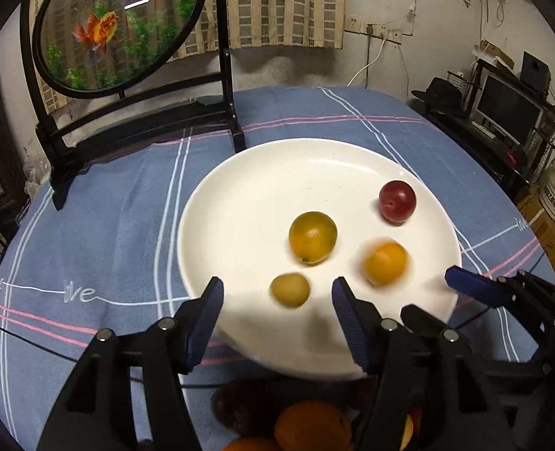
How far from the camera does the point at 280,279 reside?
15.7cm

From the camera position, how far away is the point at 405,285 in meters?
0.168

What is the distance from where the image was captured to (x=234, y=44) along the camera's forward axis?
632 millimetres

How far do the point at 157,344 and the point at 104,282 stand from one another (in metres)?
0.171

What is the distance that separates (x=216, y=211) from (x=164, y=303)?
0.320 ft

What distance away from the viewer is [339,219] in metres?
0.218

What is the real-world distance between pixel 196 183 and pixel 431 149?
370 millimetres

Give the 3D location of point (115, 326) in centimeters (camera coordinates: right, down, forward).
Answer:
(-14.0, 8.8, 14.3)

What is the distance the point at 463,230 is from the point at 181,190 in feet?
1.141

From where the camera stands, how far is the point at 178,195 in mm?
248

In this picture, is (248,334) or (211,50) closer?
(248,334)

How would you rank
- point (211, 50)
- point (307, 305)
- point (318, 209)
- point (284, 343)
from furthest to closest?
1. point (211, 50)
2. point (318, 209)
3. point (307, 305)
4. point (284, 343)

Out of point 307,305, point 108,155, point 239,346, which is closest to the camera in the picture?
point 239,346

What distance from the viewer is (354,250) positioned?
19.4 cm

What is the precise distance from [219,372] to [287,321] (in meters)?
0.063

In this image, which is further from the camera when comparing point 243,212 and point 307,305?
point 243,212

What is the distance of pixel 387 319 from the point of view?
75mm

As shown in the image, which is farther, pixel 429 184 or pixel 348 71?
pixel 348 71

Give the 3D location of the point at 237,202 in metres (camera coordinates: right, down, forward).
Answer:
(-0.040, -0.023, 0.223)

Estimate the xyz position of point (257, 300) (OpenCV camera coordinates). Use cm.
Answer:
(-1.5, 5.7, 16.4)

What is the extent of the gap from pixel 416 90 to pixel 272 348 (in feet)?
4.421

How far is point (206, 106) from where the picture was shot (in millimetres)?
310

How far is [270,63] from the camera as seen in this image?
0.786 metres
